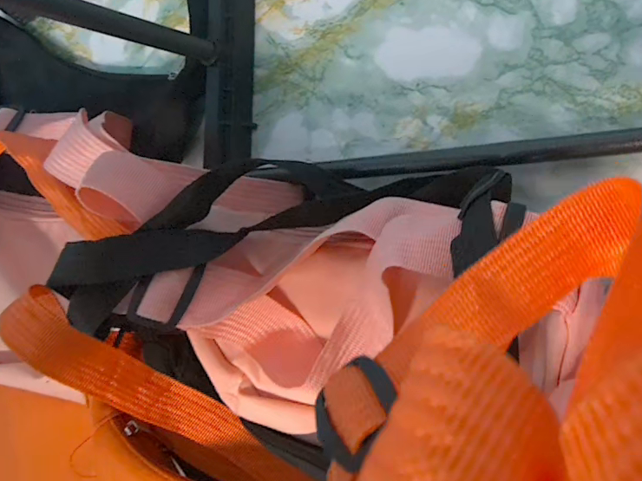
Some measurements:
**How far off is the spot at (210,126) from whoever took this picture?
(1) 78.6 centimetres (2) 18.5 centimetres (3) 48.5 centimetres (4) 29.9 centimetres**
3

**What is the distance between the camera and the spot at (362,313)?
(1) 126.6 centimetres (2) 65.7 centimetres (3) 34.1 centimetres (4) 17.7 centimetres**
3

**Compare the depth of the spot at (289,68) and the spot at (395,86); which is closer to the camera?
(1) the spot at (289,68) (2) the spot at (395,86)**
2

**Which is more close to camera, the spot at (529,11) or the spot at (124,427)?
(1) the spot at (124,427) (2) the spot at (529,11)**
2

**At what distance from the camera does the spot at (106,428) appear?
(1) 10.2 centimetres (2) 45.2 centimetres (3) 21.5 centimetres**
2

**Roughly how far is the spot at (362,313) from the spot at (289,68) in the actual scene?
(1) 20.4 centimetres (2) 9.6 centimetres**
1

